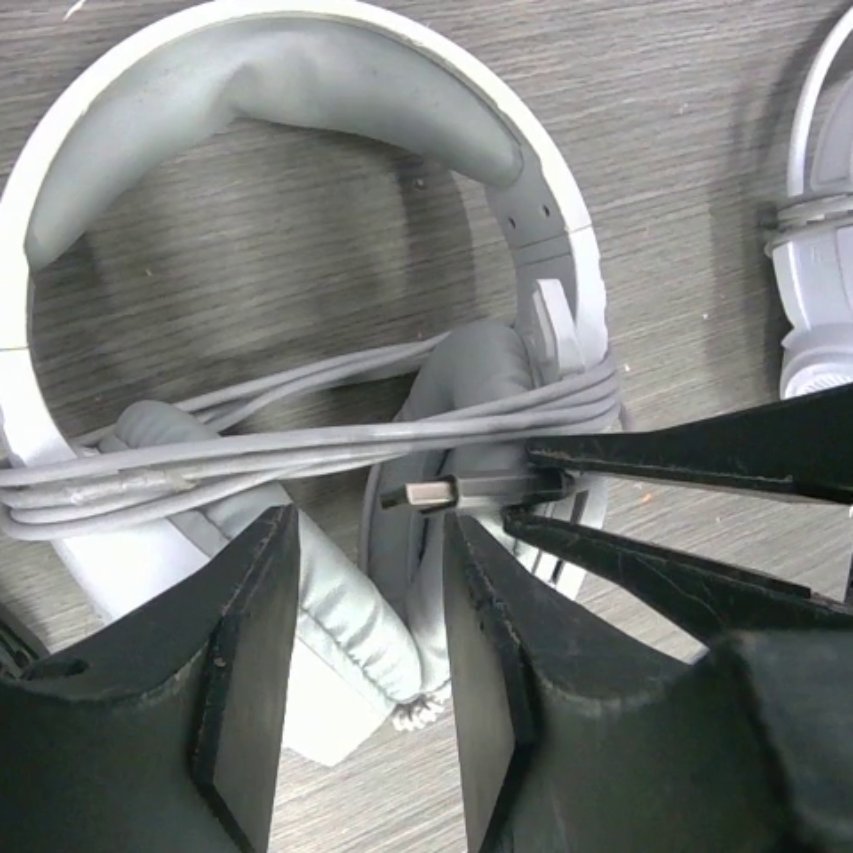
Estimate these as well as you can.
Gripper aimed at the white over-ear headphones located at (143, 493), within 2.3 cm? Write 1 for yes and 0 for no.
=> 0
how far in front of the tool tip is the white over-ear headphones located at (143, 493), along the approach
Give it in centimetres.
=> 2 cm
